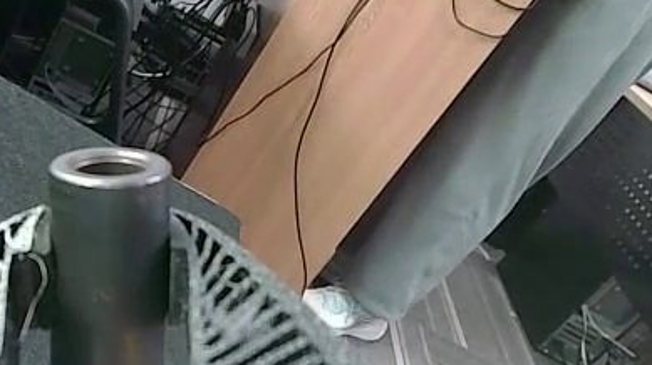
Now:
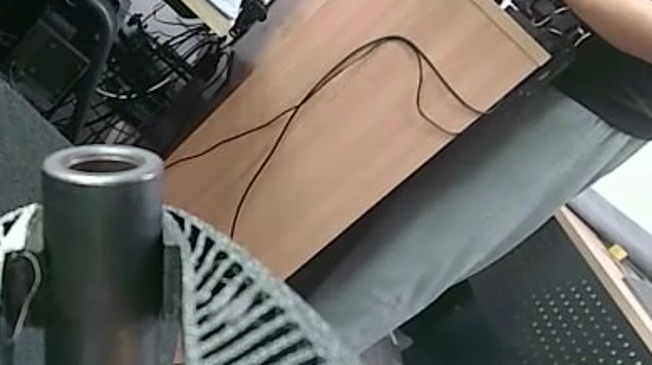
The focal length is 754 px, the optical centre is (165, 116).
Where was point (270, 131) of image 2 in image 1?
[312, 74]
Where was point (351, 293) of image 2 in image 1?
[428, 218]
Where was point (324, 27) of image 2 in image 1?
out of view
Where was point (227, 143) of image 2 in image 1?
[271, 96]
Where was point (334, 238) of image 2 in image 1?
[399, 167]
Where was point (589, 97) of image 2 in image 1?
out of view
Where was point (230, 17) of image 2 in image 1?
out of view
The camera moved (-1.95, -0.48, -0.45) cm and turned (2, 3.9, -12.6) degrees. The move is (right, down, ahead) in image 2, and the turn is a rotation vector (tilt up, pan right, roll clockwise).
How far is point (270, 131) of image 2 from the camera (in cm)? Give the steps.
Same point in image 1: (312, 74)
Lens distortion: small
With the camera's turn undone = (312, 74) rotated by (-2, -3.9, 12.6) degrees = (262, 128)
Parallax in x = 262 - 270 = -8 px, too small to triangulate
Depth ~ 153.7 cm
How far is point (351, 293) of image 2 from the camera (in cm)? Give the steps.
Same point in image 1: (428, 218)
Lens distortion: small
With the camera's turn undone = (428, 218) rotated by (-2, -3.9, 12.6) degrees = (343, 291)
Parallax in x = 343 - 351 = -8 px, too small to triangulate
Depth ~ 157.7 cm
